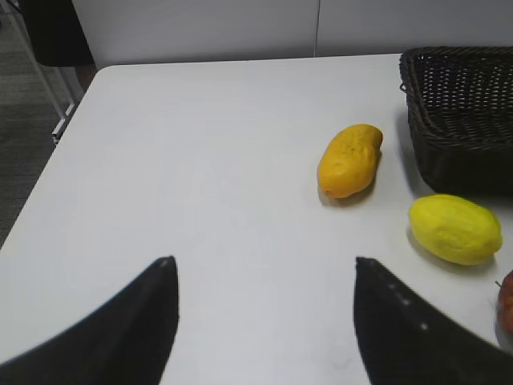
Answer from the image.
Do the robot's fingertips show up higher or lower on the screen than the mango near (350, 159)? lower
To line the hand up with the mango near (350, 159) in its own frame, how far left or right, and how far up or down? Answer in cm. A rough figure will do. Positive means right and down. [10, 7]
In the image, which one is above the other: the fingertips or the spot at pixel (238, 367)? the fingertips
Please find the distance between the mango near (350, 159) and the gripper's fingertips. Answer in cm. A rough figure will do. 35
